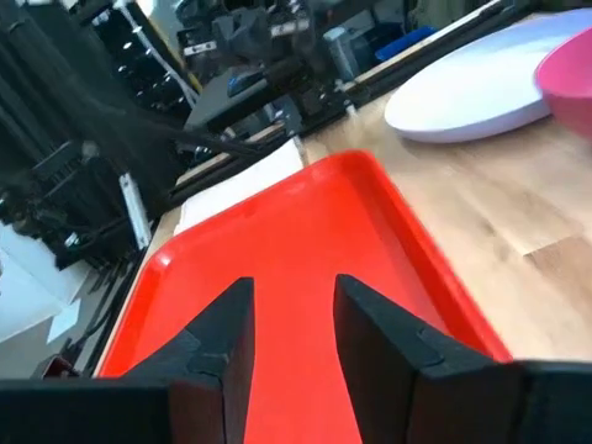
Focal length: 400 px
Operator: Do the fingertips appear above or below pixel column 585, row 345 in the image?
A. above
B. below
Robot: A.
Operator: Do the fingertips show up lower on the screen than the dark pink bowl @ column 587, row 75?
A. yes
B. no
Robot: A.
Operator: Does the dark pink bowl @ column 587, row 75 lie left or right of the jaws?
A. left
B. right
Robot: B.
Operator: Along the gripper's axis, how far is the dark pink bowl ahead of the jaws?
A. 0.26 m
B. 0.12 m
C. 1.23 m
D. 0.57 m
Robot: A.
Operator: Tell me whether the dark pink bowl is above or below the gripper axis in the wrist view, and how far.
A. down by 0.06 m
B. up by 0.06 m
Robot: B.
